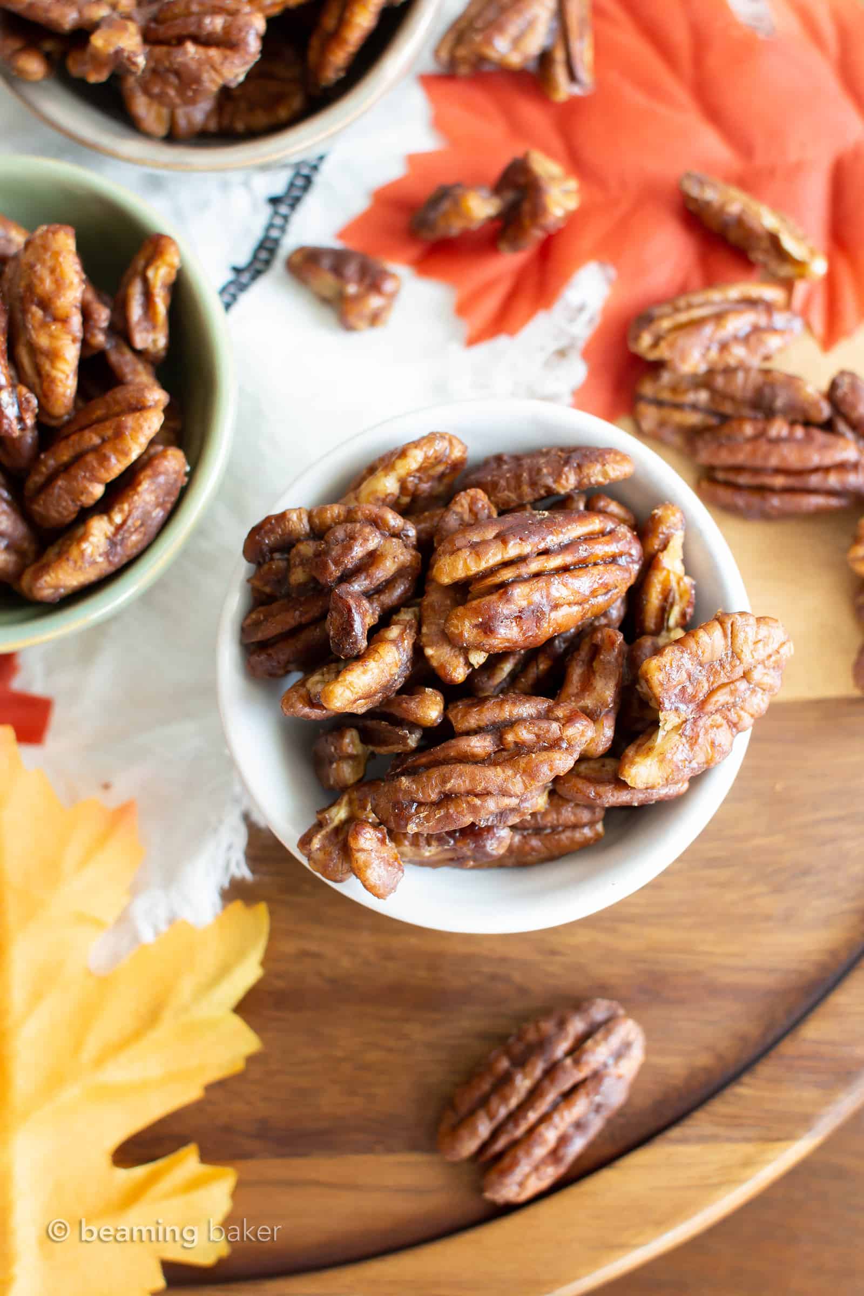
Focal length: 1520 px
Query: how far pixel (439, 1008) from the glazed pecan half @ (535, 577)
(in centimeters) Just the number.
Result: 9.8
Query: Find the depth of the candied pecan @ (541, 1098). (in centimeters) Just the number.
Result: 27.5
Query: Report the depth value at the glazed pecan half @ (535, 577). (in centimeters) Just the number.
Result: 23.1
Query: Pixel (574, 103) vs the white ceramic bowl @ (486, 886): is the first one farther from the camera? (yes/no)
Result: yes
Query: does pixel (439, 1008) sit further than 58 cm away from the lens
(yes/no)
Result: no
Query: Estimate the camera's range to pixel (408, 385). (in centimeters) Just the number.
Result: 30.5
